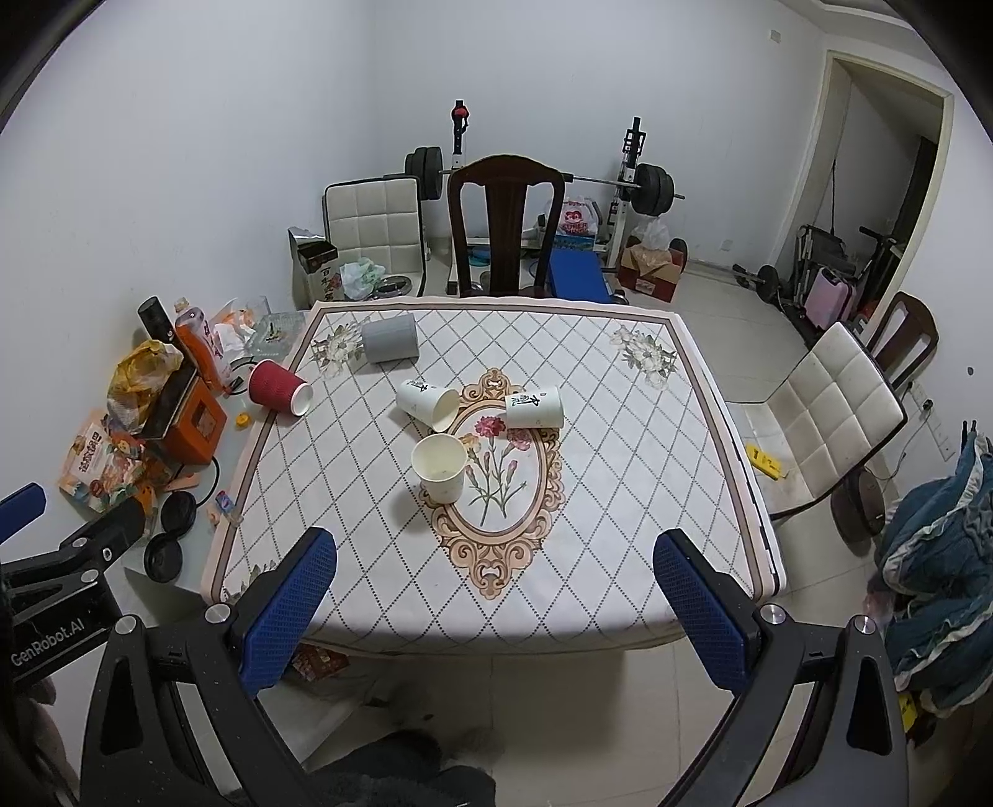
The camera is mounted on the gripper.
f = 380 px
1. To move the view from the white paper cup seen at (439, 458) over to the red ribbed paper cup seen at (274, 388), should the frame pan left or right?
Left.
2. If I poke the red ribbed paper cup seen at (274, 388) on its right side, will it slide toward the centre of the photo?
No.
